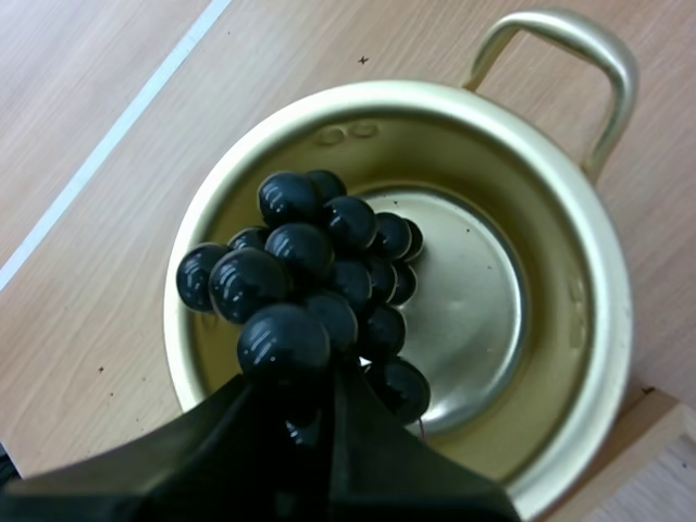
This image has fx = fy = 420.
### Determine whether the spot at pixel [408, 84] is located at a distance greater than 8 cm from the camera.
yes

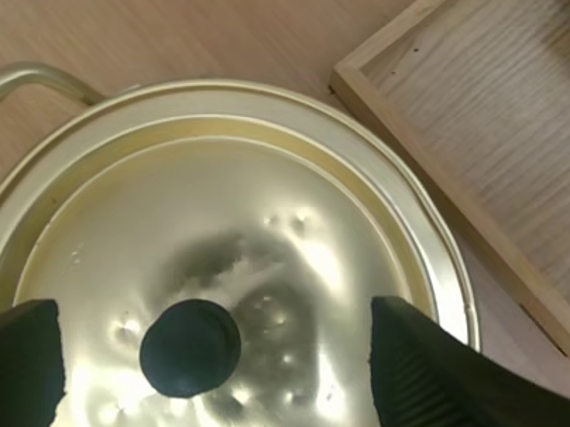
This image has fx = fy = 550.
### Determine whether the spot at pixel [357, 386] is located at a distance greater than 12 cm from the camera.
yes

